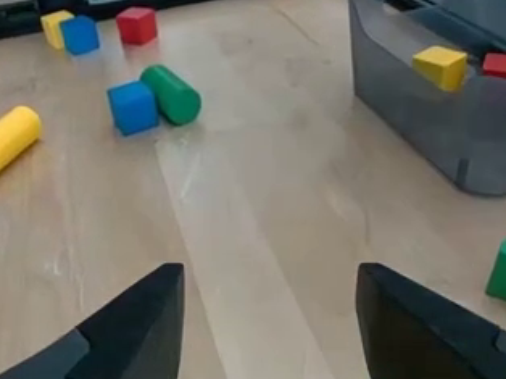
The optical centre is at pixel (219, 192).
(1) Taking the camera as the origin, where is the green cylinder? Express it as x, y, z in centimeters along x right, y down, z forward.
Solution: (-3.4, -7.4, 41.1)
